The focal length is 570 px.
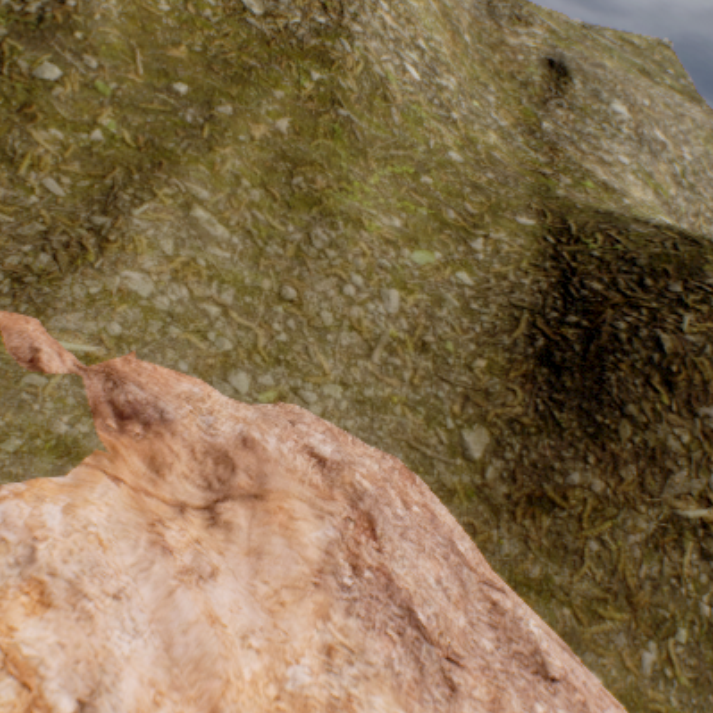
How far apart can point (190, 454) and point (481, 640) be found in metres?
11.1

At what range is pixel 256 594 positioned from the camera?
55.3 ft

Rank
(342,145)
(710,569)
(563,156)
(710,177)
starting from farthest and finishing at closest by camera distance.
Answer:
1. (710,177)
2. (563,156)
3. (342,145)
4. (710,569)

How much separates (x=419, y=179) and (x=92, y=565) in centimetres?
2670

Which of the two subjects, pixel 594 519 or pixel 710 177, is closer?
pixel 594 519

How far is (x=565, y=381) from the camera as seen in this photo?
2662 centimetres

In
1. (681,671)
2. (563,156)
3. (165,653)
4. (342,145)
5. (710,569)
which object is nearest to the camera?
(165,653)

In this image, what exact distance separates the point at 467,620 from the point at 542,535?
5.83 meters

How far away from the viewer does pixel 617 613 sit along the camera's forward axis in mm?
22786

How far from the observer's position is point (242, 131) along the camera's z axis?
2938cm

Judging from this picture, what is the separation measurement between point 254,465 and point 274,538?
2616 millimetres

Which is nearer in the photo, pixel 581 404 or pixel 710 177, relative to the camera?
pixel 581 404

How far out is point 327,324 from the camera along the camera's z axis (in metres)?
25.3

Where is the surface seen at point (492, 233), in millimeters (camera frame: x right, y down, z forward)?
(7511, -7039, 32676)

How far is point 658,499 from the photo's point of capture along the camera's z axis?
81.6 ft

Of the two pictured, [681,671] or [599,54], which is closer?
[681,671]

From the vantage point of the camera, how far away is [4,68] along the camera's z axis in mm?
26005

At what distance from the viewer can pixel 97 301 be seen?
2085 centimetres

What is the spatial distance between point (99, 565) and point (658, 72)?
8423 centimetres

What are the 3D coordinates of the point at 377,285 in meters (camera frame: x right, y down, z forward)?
(0.92, -3.51, 27.53)

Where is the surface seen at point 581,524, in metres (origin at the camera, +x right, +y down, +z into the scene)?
(8.77, 6.56, 23.74)

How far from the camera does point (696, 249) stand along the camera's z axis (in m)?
30.5

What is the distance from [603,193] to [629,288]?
1361 centimetres
